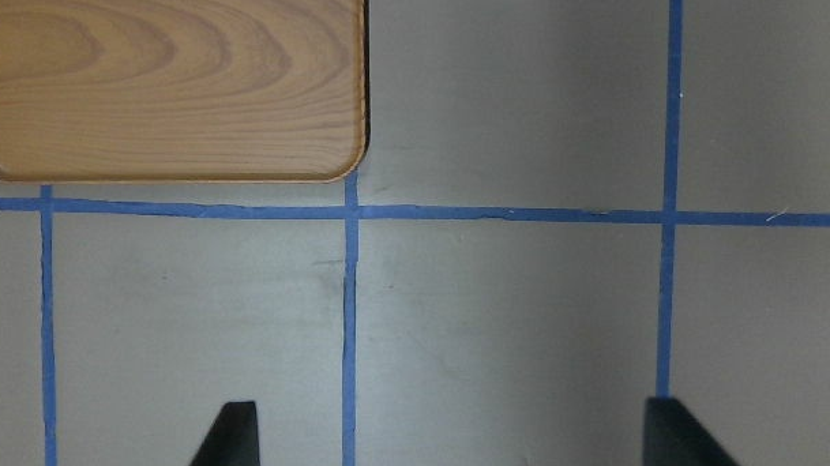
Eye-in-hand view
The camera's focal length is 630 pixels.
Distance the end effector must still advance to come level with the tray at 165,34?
34.2 cm

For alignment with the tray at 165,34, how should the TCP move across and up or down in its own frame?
19.2 cm to the left, then 14.0 cm up

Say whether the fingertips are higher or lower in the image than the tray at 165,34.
lower

